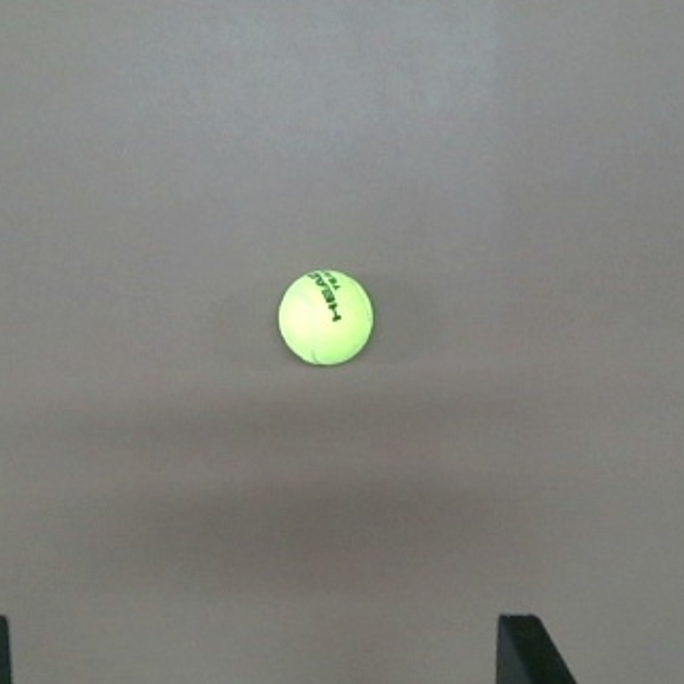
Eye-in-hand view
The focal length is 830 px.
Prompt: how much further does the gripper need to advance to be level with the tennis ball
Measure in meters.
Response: 0.397 meters

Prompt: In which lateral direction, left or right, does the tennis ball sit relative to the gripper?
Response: right

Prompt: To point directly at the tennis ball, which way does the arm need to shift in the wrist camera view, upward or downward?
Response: up

